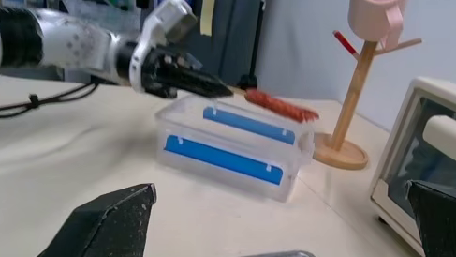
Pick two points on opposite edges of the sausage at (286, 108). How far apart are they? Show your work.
Real size ≈ 9.3 cm
Edge pixels: (244, 93), (314, 119)
Apparent size = √((314 − 244)² + (119 − 93)²) = 75 px
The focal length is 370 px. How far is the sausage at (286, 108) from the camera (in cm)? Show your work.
Depth = focal length × real size ÷ apparent size = 370 × 9.3 ÷ 75 = 45.9 cm
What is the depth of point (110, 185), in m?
0.41
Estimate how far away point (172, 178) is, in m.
0.46
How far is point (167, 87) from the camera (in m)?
0.47
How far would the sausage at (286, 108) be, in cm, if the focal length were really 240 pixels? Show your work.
Depth = focal length × real size ÷ apparent size = 240 × 9.3 ÷ 75 = 29.8 cm
